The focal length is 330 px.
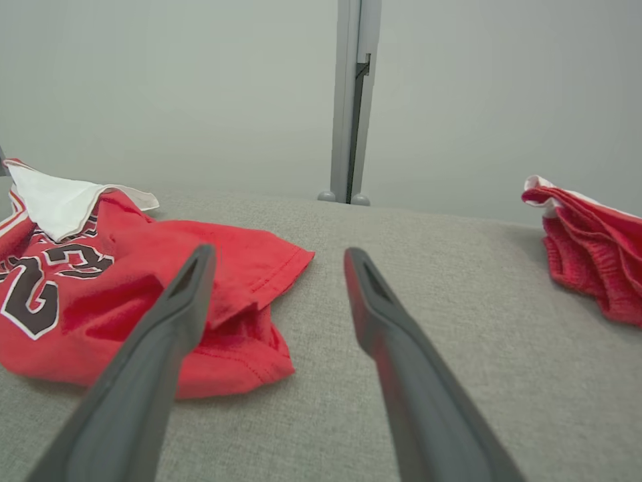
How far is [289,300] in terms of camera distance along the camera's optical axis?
0.236 m

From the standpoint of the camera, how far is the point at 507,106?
540 mm

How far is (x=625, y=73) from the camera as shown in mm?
488

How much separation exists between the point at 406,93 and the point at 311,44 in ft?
0.590

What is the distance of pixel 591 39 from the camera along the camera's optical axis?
0.475 meters

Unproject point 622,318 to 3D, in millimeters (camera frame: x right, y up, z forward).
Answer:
(200, -51, 232)

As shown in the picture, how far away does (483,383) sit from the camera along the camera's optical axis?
193 millimetres

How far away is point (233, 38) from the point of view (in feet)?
1.826

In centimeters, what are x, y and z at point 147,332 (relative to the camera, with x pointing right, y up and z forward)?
(-3.9, -2.0, 6.8)

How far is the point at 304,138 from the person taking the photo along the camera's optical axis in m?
0.630

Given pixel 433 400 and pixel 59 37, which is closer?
pixel 433 400

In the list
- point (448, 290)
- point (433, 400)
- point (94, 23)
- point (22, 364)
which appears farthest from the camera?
point (94, 23)

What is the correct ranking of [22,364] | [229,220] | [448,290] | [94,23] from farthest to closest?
[94,23] → [229,220] → [448,290] → [22,364]

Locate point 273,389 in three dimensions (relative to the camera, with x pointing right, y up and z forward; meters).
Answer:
(-0.027, -0.083, 0.181)

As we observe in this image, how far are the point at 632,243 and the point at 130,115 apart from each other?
0.819 meters

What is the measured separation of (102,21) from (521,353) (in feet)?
2.721

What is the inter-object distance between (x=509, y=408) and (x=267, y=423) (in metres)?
0.129

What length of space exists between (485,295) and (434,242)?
0.079m

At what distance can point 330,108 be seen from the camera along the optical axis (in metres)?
0.593

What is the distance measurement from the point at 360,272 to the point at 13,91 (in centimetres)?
105.4

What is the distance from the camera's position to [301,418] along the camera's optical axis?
0.556ft

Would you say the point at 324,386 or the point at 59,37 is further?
the point at 59,37

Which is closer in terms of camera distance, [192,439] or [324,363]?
[192,439]
